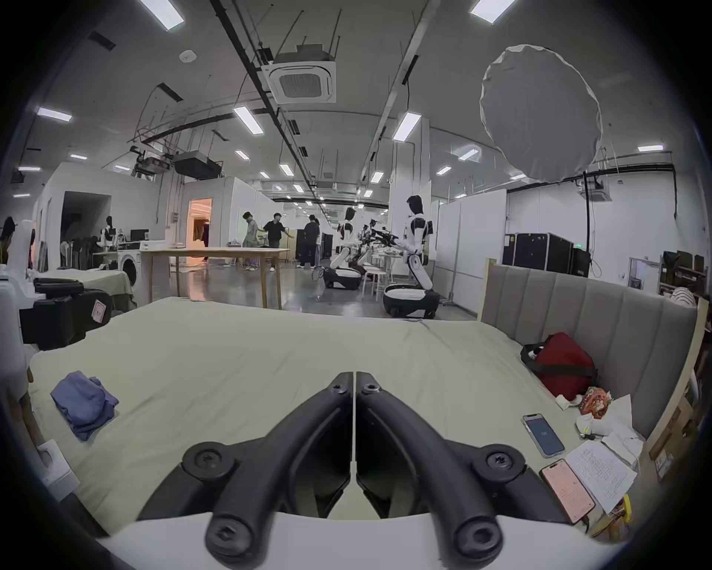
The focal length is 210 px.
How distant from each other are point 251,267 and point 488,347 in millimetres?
6777

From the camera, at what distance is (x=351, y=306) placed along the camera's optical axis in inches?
116.63

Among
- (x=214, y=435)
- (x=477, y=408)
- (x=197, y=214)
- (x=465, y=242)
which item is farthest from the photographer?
(x=197, y=214)

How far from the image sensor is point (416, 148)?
5.291 m

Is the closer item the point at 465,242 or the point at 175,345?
the point at 175,345

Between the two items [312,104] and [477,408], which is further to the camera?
[312,104]

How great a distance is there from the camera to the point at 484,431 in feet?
1.078

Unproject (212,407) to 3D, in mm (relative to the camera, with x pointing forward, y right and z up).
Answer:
(340, -314, -267)

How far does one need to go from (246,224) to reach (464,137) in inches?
332.48

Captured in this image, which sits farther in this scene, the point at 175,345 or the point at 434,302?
the point at 434,302

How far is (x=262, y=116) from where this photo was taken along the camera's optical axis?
4710 mm

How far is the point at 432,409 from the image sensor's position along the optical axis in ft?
1.382

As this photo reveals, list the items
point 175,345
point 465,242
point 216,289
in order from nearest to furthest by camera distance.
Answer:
point 175,345, point 465,242, point 216,289

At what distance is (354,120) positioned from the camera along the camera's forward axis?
536.3cm

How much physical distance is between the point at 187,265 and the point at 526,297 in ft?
25.640

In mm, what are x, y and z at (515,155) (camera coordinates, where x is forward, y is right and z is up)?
(886, 984, 799)

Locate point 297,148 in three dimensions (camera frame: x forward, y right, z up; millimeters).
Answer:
(7047, -2326, 5410)

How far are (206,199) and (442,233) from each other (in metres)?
7.408

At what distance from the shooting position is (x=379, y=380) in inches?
21.28

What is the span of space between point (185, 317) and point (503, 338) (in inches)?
59.90

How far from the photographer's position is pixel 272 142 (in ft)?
20.894

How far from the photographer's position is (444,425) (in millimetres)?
365

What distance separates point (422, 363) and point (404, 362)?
0.061 meters
